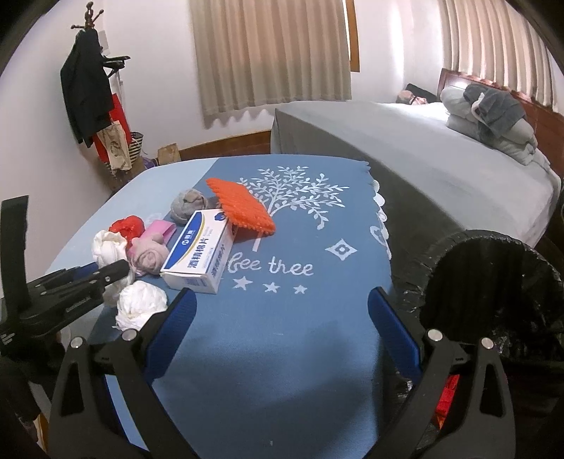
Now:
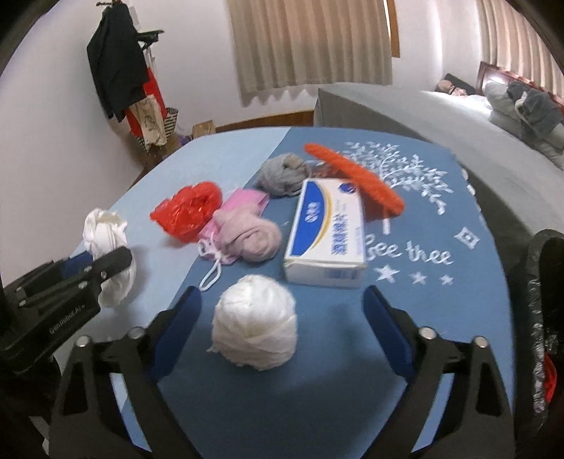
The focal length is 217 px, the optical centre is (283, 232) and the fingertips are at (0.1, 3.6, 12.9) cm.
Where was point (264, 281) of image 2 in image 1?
[142, 284]
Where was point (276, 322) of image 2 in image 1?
[146, 310]
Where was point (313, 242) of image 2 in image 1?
[179, 259]
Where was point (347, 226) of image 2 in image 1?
[205, 247]
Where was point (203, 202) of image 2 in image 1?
[128, 232]
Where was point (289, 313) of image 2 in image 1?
[159, 306]
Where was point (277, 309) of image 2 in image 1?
[148, 302]
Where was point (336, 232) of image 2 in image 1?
[197, 251]
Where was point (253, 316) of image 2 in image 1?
[132, 304]
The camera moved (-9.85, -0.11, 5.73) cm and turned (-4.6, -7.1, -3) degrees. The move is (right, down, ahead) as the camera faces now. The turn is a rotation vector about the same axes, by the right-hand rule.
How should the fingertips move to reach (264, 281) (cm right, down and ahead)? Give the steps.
Same point in image 1: (142, 284)
Lens distortion: too large to triangulate
Depth by eye ≈ 12.5 cm
Right of the camera = (x - centre x) · depth / focal length = (264 - 283) · 12.5 / 217 = -1.1 cm
Down from the camera = (y - centre y) · depth / focal length = (281 - 232) · 12.5 / 217 = 2.8 cm
From the fingertips = (right, down, depth) - fingertips = (-1.1, 2.8, 12.5) - (0.1, 3.6, 12.9) = (-1.2, -0.8, -0.4) cm
Between the fingers? yes
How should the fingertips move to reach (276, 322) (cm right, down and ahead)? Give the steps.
Same point in image 1: (146, 310)
Lens distortion: too large to triangulate
Depth by eye ≈ 11.2 cm
Right of the camera ≈ -0.4 cm
Down from the camera ≈ 5.0 cm
From the fingertips = (right, down, depth) - fingertips = (-0.4, 5.0, 11.2) - (0.1, 3.6, 12.9) = (-0.5, 1.4, -1.7) cm
Between the fingers? yes
